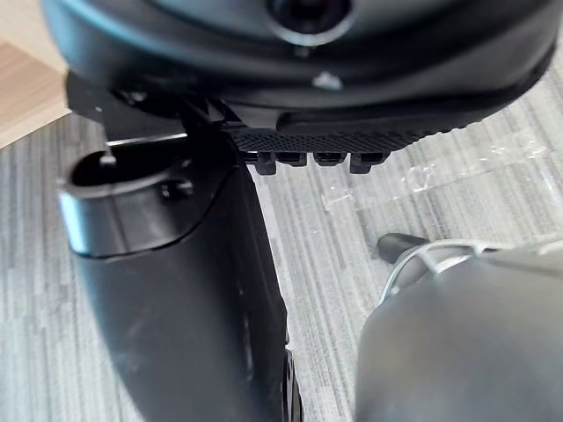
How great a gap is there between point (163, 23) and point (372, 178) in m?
0.588

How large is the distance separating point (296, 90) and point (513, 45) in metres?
0.036

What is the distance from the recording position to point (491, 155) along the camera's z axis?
1.726 ft

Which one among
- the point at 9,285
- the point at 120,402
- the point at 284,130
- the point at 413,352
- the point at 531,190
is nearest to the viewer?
the point at 284,130

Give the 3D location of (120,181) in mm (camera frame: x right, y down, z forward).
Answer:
(-26, -5, 41)

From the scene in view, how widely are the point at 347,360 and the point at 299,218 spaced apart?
314 millimetres

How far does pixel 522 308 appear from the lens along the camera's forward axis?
0.423 feet

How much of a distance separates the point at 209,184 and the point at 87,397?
993 millimetres

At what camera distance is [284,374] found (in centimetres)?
7.0

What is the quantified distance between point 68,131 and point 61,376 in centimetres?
75.5

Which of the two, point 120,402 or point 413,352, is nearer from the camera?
point 413,352

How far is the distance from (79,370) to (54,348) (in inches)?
4.64

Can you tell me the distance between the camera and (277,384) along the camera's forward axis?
65 mm

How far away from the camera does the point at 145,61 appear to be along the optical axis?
38 mm

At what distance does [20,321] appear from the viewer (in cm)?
82.8

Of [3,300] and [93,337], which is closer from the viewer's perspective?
[93,337]

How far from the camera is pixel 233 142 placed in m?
0.066

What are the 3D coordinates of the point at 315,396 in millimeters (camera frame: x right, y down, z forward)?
(59, 379, 555)

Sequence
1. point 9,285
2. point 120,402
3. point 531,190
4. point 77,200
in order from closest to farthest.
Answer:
point 77,200
point 531,190
point 120,402
point 9,285

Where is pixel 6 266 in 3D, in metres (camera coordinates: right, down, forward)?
(-0.950, 0.174, 0.879)

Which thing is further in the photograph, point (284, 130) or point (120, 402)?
point (120, 402)

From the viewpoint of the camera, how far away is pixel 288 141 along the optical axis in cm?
7.4

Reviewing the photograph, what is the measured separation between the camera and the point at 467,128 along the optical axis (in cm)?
54.5
